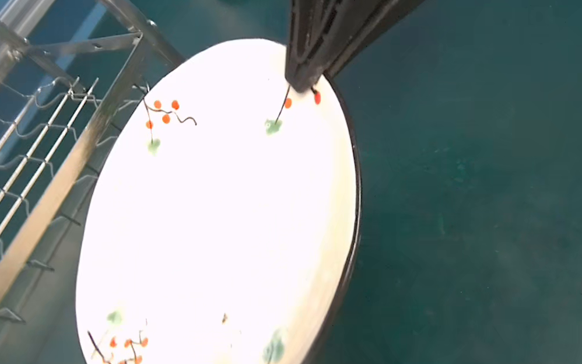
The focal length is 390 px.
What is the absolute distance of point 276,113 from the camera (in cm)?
20.4

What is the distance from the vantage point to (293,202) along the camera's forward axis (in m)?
0.183

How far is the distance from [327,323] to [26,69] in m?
0.512

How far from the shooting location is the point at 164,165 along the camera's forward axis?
24.3 centimetres

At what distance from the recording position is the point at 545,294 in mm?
167

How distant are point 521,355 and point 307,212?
11.2cm

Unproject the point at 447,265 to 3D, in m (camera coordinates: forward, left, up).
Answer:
(0.195, -0.082, -0.041)

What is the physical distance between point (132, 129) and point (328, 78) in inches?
5.46

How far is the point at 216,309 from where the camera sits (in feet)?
0.623

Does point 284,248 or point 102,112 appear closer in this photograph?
point 284,248

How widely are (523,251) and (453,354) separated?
5.8cm

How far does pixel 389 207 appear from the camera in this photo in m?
0.227

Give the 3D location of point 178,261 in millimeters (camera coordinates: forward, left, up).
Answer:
(217, 58, -40)

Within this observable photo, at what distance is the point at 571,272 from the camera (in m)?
0.166

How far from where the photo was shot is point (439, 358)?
17.8 centimetres

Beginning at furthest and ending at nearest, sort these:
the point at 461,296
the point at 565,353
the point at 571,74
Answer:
the point at 571,74, the point at 461,296, the point at 565,353

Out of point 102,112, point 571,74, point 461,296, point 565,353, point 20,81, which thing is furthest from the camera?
point 20,81

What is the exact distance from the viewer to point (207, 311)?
0.193 meters

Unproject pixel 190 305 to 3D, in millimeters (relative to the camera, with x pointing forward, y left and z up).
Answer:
(201, 48, -57)

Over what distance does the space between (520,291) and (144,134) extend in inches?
8.85

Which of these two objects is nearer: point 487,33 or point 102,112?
point 487,33

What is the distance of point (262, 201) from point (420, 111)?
4.81 inches
